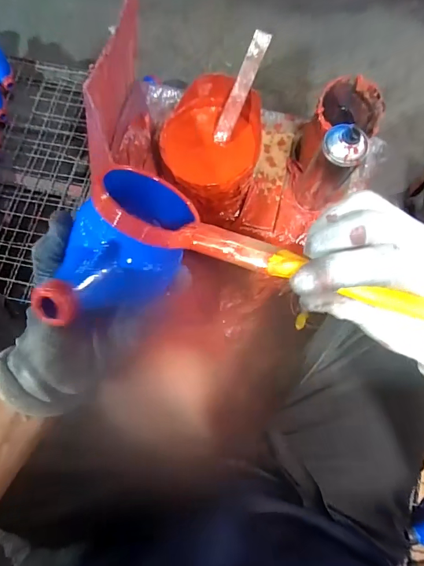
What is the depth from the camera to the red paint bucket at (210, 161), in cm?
61.0
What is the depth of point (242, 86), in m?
0.560
